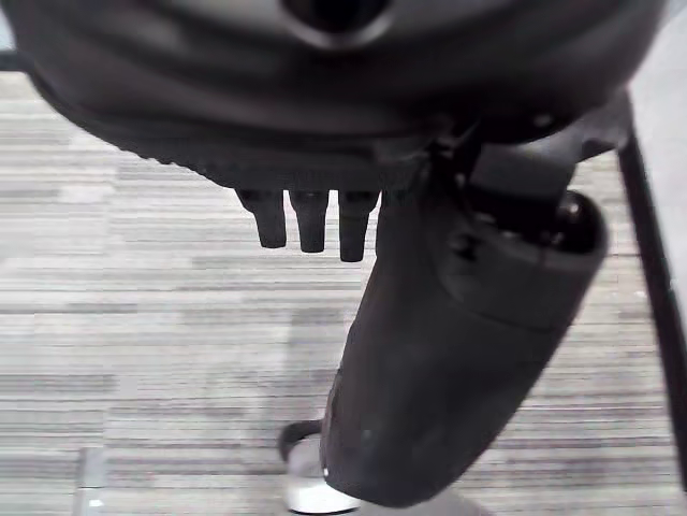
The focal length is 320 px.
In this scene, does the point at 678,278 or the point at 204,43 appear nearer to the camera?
the point at 204,43

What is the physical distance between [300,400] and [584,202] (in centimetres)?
58.3

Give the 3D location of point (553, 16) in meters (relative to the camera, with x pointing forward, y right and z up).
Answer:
(0.037, 0.024, 0.029)

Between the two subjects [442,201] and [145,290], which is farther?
[145,290]

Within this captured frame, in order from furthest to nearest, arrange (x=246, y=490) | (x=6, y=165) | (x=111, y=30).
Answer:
(x=6, y=165), (x=246, y=490), (x=111, y=30)

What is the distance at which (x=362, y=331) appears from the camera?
0.395ft

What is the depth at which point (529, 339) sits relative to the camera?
7.2 centimetres

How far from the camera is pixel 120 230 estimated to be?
642 mm

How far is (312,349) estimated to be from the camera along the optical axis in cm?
59.9

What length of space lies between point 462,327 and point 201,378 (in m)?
0.611

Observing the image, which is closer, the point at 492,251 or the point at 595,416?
the point at 492,251

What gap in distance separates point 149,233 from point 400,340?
2.260 feet

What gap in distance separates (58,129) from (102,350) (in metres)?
0.490

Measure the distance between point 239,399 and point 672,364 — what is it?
813 millimetres

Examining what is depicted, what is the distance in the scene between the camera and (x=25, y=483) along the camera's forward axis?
53.9 centimetres

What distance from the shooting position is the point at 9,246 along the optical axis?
2.059ft

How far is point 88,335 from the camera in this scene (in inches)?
23.43

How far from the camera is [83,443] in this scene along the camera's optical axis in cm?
55.6

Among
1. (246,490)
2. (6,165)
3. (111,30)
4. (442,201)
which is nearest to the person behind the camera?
(111,30)

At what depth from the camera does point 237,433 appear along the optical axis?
22.24 inches

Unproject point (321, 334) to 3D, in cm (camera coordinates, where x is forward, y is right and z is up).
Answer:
(60.6, -4.2, -12.3)

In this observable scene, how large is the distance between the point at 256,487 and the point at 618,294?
771mm

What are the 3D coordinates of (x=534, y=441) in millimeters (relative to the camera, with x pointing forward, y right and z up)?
(579, 341, -308)
